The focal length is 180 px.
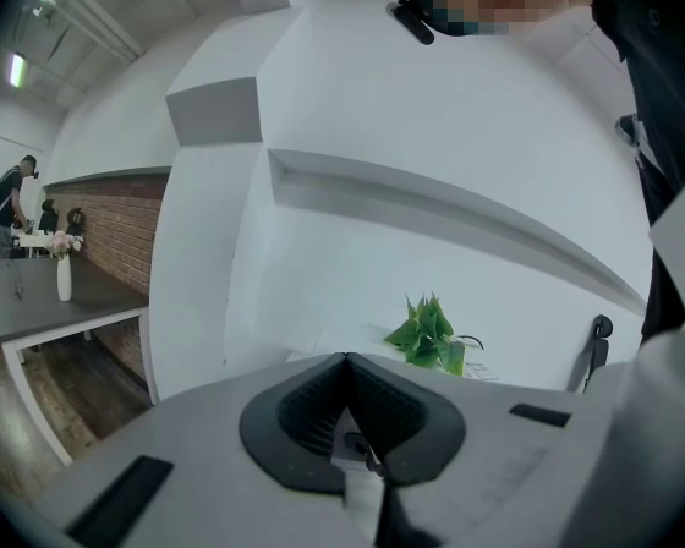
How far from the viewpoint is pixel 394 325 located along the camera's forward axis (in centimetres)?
67.8

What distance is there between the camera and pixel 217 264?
508 mm

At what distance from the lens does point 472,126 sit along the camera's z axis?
0.467 metres

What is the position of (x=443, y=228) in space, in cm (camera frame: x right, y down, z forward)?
(39.3, -17.6, 65.0)

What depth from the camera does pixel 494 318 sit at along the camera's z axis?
0.658m

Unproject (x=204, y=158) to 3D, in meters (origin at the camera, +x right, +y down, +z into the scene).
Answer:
(-0.485, -0.399, 0.490)

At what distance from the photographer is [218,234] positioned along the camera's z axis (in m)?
0.502

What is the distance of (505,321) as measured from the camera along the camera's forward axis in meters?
0.656

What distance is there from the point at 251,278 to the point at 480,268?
35.17 inches

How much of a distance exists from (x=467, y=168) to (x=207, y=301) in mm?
952

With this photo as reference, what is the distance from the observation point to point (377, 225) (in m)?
0.664

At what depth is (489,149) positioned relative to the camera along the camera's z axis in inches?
18.46

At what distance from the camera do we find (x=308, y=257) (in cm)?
68.4

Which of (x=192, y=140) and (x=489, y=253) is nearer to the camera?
(x=192, y=140)

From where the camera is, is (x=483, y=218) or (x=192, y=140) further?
(x=483, y=218)

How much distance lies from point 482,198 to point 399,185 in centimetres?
29.5

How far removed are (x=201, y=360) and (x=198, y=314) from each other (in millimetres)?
170

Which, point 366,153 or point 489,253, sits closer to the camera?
point 366,153

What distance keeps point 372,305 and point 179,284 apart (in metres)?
0.701

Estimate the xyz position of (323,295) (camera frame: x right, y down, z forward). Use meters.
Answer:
(-0.071, 0.081, 0.688)

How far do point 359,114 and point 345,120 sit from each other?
0.171ft
